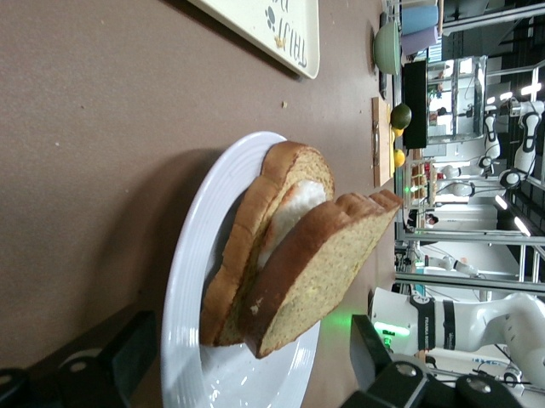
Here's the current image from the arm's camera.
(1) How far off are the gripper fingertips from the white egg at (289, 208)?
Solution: Around 7.7 centimetres, I'd say.
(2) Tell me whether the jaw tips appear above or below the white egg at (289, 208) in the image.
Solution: The jaw tips appear below the white egg at (289, 208) in the image.
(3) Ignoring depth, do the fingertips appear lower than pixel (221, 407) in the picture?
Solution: No.
